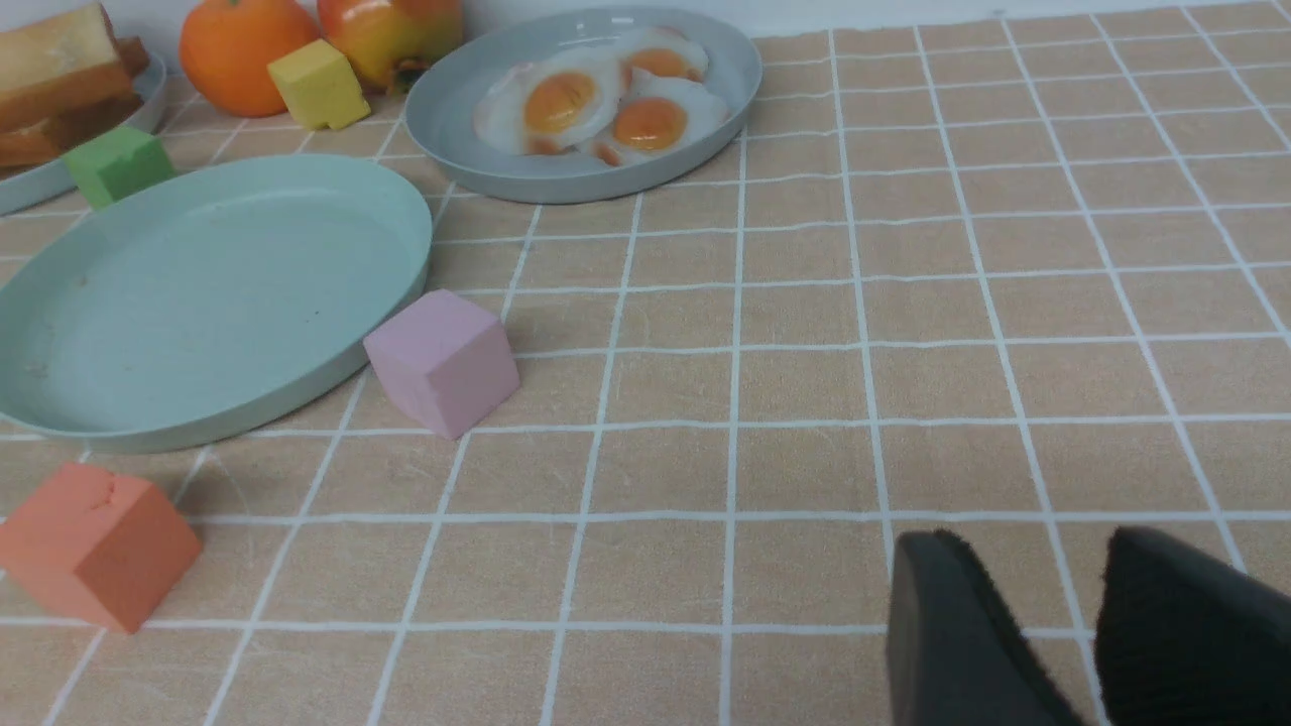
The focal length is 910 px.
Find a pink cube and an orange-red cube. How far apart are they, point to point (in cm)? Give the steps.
Pink cube: pixel (437, 349), depth ~ 31.1 cm
Orange-red cube: pixel (101, 546), depth ~ 26.9 cm
Offset in the image plane ~ 10.5 cm
Depth offset = 31.1 - 26.9 = 4.2 cm
Straight-line distance = sqrt(offset in the image plane**2 + depth offset**2) = sqrt(10.5**2 + 4.2**2) = 11.3 cm
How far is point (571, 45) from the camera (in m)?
0.537
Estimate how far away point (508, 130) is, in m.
0.482
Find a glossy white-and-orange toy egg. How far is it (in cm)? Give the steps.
Location: (549, 104)
Edges: (474, 130), (629, 79)
Size in pixels = sqrt((629 - 474)**2 + (130 - 79)**2) = 163 px
True size ~ 8.8 cm
Distance from the camera = focal length * true size / size in pixels = 910 * 8.8 / 163 = 49.1 cm
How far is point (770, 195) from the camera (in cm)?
42.3
